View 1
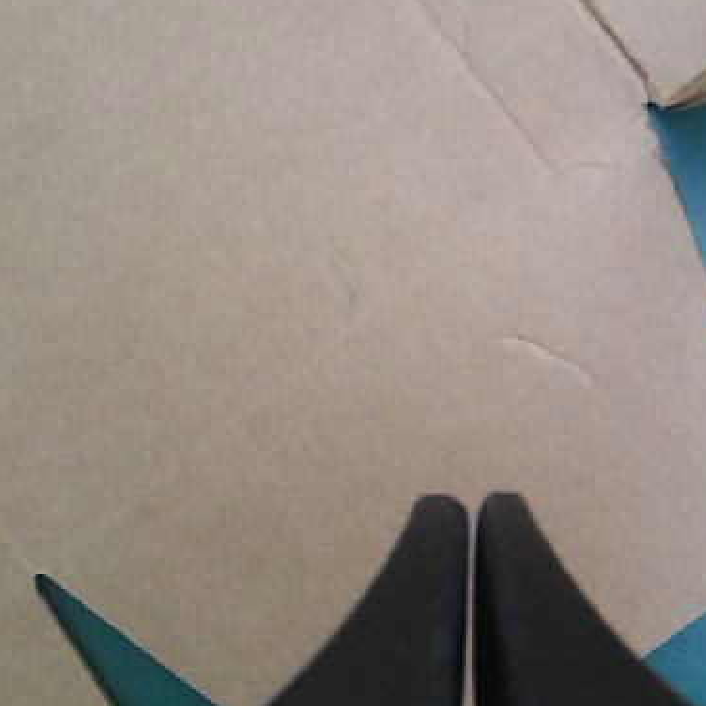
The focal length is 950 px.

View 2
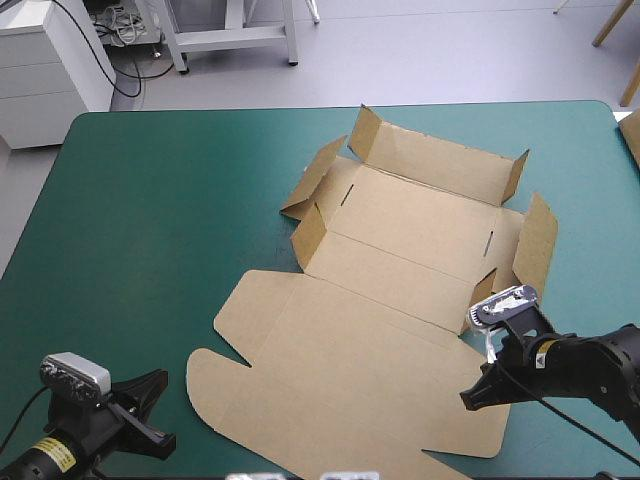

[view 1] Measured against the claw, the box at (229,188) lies left.
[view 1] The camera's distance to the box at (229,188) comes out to 221 mm.
